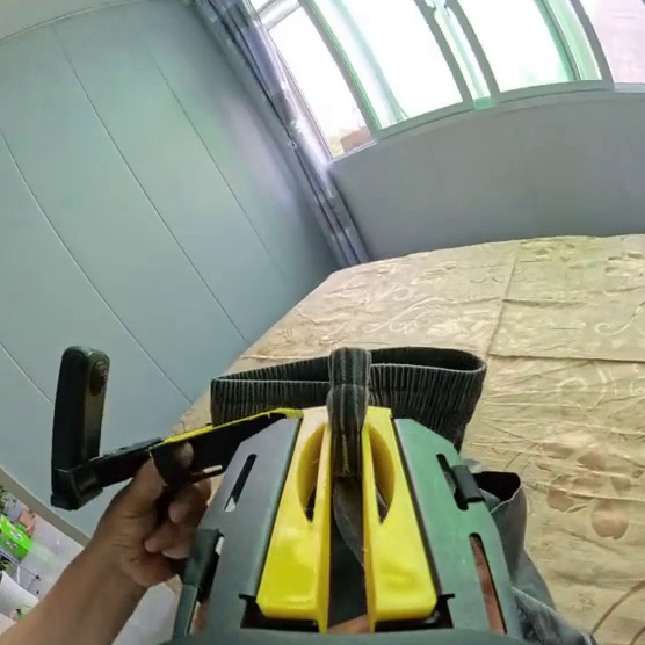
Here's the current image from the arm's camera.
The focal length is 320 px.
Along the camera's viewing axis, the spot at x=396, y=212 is 276 cm out.
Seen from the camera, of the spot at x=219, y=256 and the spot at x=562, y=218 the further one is the spot at x=219, y=256.
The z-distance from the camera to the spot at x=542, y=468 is 52 cm.
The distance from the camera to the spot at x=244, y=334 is 266 cm.
